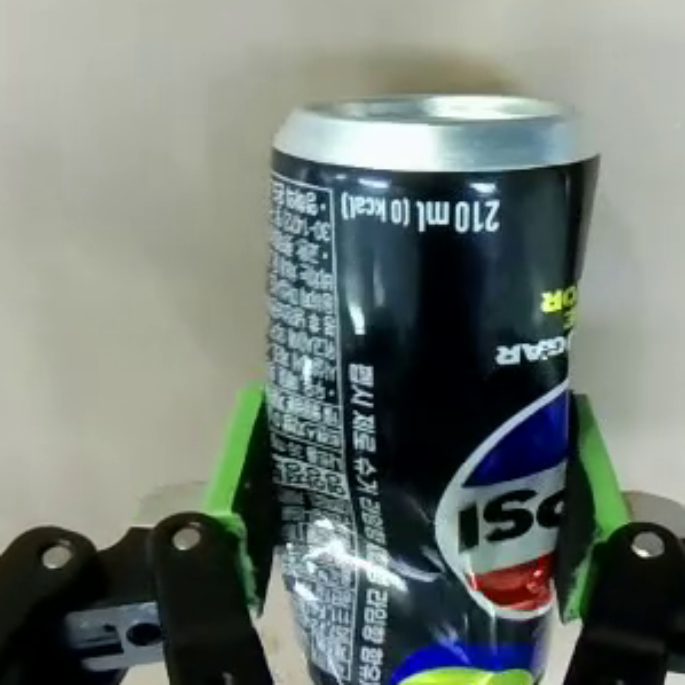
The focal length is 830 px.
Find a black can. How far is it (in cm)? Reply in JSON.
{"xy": [429, 214], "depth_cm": 11.2}
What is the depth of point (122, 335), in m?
0.171
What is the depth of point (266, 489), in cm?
13.2
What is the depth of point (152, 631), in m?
0.103
